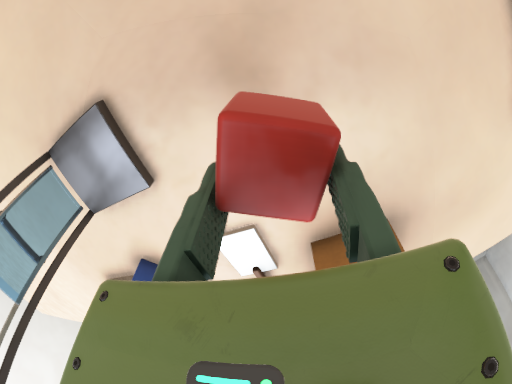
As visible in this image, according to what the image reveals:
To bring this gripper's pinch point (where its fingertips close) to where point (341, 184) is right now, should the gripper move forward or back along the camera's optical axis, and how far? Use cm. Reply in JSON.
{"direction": "back", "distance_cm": 5.7}

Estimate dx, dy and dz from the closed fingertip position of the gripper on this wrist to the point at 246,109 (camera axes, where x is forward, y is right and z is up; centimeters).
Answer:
(-5.8, -1.5, 1.1)

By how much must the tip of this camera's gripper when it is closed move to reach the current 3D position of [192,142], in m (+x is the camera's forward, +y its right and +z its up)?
(0.072, -0.074, 0.027)

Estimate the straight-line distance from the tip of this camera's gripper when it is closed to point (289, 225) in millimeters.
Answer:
149

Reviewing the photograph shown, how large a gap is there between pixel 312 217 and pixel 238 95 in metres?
0.071

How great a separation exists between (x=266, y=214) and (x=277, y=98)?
0.060m

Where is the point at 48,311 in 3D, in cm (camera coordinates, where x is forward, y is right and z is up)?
(73.7, -111.2, -64.0)

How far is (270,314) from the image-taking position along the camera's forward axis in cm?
4.1

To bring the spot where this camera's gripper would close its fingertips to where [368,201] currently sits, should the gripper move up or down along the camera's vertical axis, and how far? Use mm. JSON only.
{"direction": "down", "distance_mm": 25}

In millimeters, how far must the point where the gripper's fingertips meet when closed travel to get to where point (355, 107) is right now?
110

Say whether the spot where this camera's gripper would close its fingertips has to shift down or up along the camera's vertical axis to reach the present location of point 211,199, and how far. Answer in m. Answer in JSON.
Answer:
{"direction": "down", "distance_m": 0.025}

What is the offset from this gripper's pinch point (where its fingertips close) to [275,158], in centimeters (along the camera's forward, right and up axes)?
(-5.4, -0.4, -0.8)

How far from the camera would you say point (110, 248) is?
1.063 feet

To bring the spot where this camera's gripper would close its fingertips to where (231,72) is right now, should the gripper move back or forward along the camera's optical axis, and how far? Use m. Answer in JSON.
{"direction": "forward", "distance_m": 0.033}

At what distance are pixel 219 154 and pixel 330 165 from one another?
0.046 meters

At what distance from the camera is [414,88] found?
17.1 centimetres

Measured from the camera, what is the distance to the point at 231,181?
0.321ft

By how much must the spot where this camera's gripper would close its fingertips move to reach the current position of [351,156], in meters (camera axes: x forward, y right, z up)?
(0.075, 0.087, 0.015)

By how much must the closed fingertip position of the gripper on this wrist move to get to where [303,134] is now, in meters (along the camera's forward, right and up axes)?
(-0.061, 0.007, 0.000)

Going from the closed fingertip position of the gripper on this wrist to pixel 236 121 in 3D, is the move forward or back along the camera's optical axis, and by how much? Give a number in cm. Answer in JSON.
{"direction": "back", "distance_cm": 6.2}
